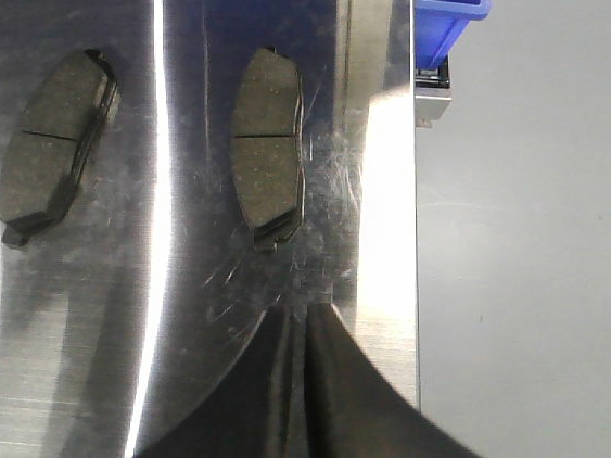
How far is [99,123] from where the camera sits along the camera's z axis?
0.28m

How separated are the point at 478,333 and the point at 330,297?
2.753ft

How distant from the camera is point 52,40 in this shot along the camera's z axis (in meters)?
0.31

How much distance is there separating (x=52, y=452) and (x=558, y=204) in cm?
105.5

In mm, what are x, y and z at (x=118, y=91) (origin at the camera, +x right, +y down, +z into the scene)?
(-103, -76, 296)

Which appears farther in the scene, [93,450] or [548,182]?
[548,182]

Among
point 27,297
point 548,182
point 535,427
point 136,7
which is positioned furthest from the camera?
point 548,182

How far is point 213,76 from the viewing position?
0.982ft

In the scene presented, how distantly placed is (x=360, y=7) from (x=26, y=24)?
0.20 meters

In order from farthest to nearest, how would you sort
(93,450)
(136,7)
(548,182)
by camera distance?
(548,182), (136,7), (93,450)

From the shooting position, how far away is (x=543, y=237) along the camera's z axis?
3.494 ft

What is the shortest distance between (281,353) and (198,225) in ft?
0.44

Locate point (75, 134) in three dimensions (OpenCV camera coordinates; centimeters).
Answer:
(-11.8, -4.9, 27.7)

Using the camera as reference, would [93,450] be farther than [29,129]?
No

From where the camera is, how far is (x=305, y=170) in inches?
10.76

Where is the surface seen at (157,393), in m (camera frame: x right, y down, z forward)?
(-0.065, 0.073, 0.242)

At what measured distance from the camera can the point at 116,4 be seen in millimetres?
321

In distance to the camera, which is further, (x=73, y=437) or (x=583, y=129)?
(x=583, y=129)

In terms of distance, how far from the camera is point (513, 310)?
1.03m

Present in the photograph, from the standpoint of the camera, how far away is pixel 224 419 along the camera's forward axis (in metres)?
0.07

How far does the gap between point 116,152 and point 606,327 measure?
1020mm

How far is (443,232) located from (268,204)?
0.86 meters

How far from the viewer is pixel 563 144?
3.672 feet
